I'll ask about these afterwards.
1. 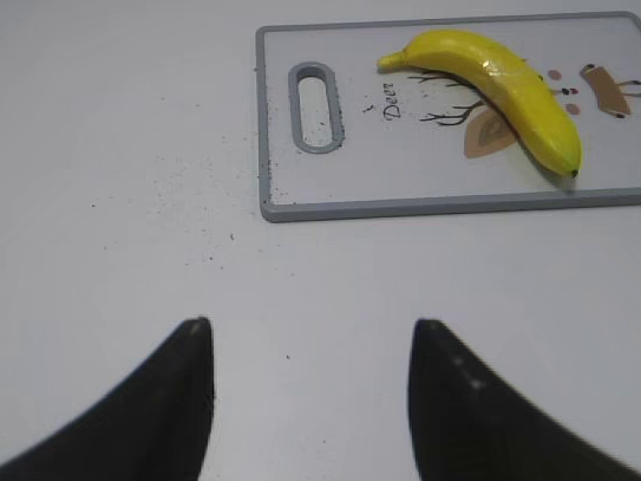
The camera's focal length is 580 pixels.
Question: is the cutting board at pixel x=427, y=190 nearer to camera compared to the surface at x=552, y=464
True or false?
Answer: False

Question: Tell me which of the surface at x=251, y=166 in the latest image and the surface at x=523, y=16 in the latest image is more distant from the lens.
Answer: surface at x=523, y=16 in the latest image

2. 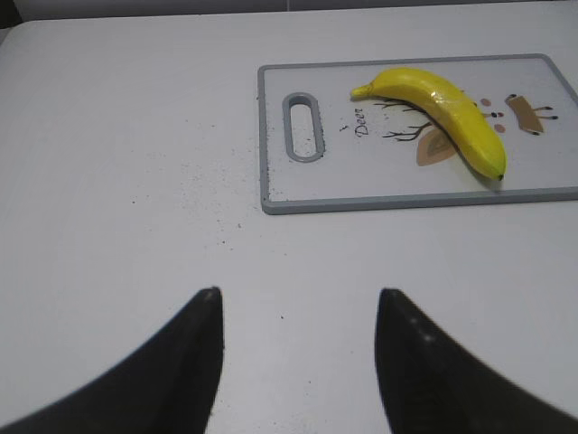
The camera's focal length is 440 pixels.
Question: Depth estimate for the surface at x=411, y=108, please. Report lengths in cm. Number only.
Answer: 49.3

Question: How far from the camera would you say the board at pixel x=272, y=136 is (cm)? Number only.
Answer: 47.7

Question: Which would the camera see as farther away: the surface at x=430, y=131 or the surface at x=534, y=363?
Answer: surface at x=430, y=131

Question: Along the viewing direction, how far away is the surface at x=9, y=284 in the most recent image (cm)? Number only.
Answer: 37.8

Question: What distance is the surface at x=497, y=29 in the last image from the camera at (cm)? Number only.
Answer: 59.5

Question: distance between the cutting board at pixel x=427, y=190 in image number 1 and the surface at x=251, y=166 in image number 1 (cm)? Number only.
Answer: 13.4

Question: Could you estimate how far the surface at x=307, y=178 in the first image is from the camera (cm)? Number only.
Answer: 43.2

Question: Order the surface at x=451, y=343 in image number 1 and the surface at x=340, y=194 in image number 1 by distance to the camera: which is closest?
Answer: surface at x=451, y=343 in image number 1

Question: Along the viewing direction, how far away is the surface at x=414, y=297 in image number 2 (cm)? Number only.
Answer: 35.8

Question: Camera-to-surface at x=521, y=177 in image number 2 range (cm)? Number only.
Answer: 42.7

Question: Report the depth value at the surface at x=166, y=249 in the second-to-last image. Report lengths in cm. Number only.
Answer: 40.1

